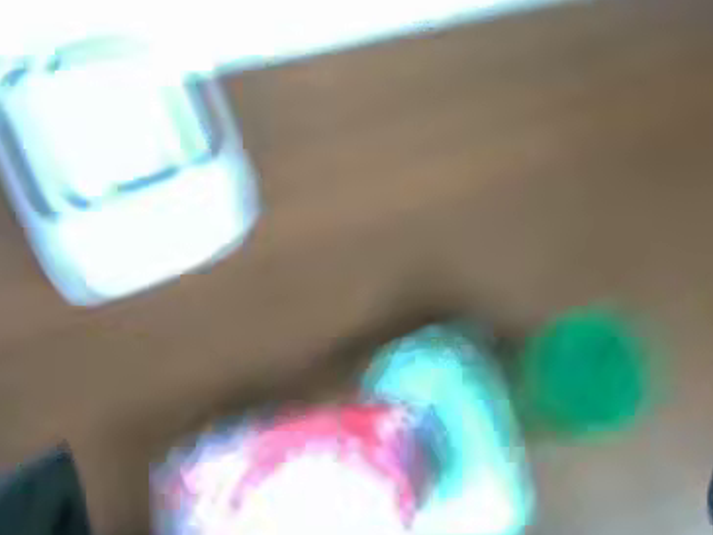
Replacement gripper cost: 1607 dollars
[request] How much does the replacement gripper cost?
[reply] The replacement gripper costs 1607 dollars.
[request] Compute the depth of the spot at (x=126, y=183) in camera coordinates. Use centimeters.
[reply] 35.3
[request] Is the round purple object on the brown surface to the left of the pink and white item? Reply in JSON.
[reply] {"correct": false, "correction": "The round object is green, and it is to the right of the pink and white item."}
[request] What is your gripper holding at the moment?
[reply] Nothing
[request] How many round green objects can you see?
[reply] Just one
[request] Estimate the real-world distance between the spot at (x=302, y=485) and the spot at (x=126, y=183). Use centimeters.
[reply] 18.5
